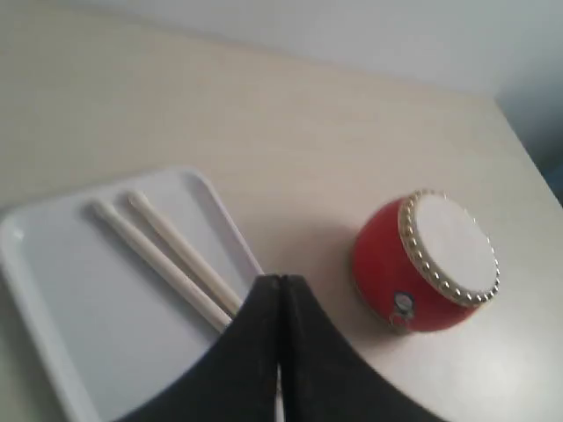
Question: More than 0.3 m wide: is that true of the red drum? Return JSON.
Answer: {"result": false}

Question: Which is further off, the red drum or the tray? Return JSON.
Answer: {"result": "red drum"}

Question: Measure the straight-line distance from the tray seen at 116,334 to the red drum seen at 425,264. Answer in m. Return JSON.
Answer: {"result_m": 0.263}

